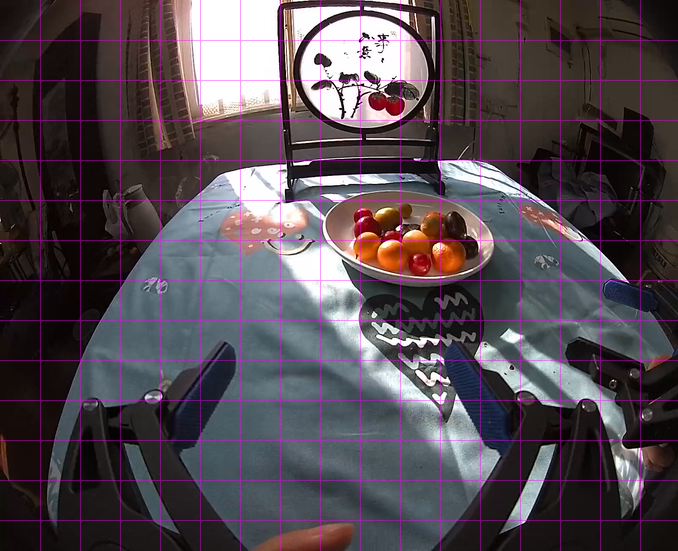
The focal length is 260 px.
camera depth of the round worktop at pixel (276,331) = 26.5 centimeters
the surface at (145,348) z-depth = 23.4 centimeters
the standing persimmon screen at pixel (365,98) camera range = 47.8 centimeters
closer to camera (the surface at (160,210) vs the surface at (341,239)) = the surface at (341,239)
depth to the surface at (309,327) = 26.9 centimeters
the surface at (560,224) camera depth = 42.6 centimeters
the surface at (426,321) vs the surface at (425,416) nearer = the surface at (425,416)
